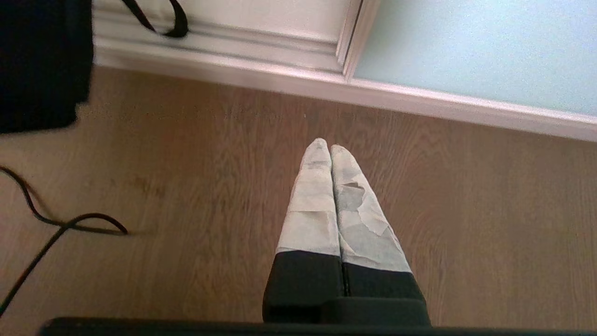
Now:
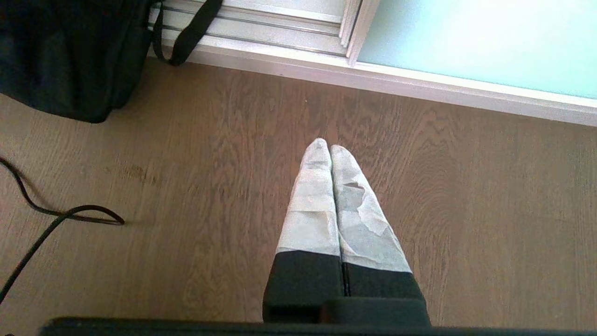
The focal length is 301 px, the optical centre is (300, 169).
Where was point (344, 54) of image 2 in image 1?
[341, 71]
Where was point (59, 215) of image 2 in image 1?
[62, 225]
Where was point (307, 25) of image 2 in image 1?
[305, 46]
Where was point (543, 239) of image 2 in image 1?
[537, 249]
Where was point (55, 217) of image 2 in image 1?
[58, 227]
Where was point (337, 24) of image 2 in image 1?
[334, 45]
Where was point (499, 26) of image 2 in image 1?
[484, 45]
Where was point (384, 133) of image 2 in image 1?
[379, 146]
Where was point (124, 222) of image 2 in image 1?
[127, 232]
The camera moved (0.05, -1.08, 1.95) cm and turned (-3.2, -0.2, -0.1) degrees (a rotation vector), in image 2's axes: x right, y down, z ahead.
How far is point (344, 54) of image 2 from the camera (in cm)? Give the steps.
Same point in image 1: (341, 71)
Lens distortion: small
Corrected for the turn = (341, 71) rotated by (3.2, 0.2, 0.1) degrees = (343, 52)
Shift in y = 52 - 54 = -2 px, too small to triangulate
Depth by eye ~ 56.7 cm
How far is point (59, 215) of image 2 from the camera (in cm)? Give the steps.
Same point in image 1: (62, 225)
Lens distortion: small
Corrected for the turn = (62, 225) rotated by (3.2, 0.2, 0.1) degrees = (66, 207)
Shift in y = 207 - 215 = -8 px, too small to triangulate
Depth by eye ~ 56.0 cm
